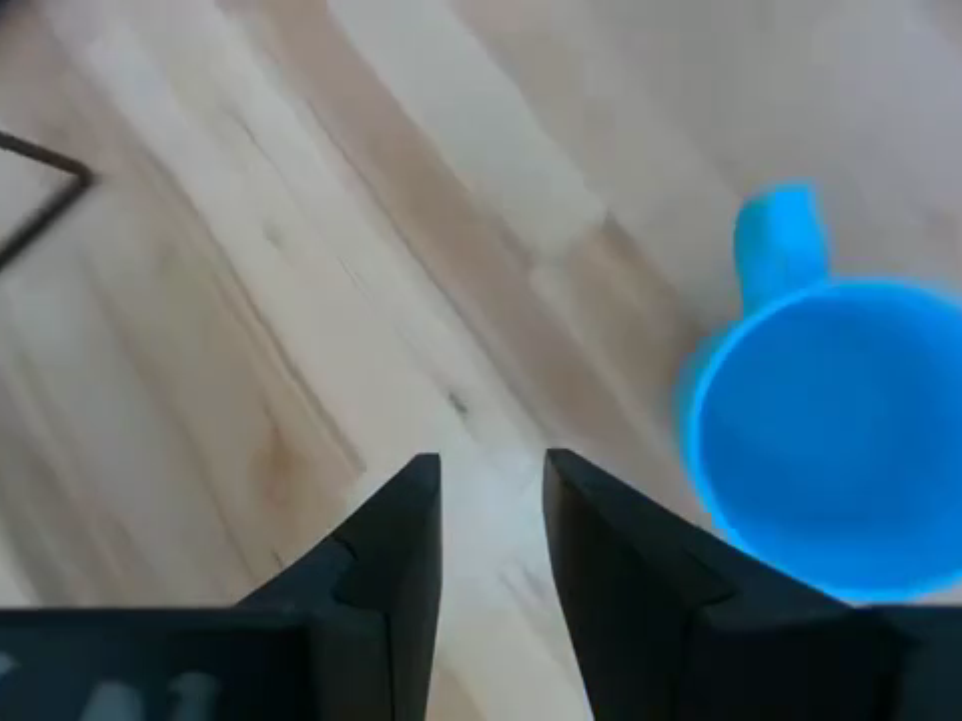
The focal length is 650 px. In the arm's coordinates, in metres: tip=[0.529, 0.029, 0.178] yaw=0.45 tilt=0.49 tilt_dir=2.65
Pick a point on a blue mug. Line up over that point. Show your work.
Blue mug: at (866, 409)
Going straight down, the gripper lands at: (579, 428)
Error right in the image ≈ 0.108 m
Error up in the image ≈ 0.009 m
Image right, in the arm's axes = (cos(yaw), sin(yaw)) = (cos(0.45), sin(0.45)) = (0.900, 0.435)
Image up, in the arm's axes = (-sin(yaw), cos(yaw)) = (-0.435, 0.900)
Move = error right × image right + error up × image up = 0.108 × (0.900, 0.435) + 0.009 × (-0.435, 0.900) = (0.093, 0.055) m
Goal = tip + move = (0.529, 0.029) + (0.093, 0.055) = (0.622, 0.084) m
Length of the move = √(0.093² + 0.055²) = 0.108 m
Lined up to begin with (within 0.02 m)? 0.108 ≥ 0.02, so no
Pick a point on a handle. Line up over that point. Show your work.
Handle: at (780, 249)
Going straight down, the gripper lands at: (579, 428)
Error right in the image ≈ 0.065 m
Error up in the image ≈ 0.056 m
Image right, in the arm's axes = (cos(yaw), sin(yaw)) = (cos(0.45), sin(0.45)) = (0.900, 0.435)
Image up, in the arm's axes = (-sin(yaw), cos(yaw)) = (-0.435, 0.900)
Move = error right × image right + error up × image up = 0.065 × (0.900, 0.435) + 0.056 × (-0.435, 0.900) = (0.034, 0.079) m
Goal = tip + move = (0.529, 0.029) + (0.034, 0.079) = (0.563, 0.108) m
Length of the move = √(0.034² + 0.079²) = 0.086 m
Lined up to begin with (within 0.02 m)? 0.086 ≥ 0.02, so no
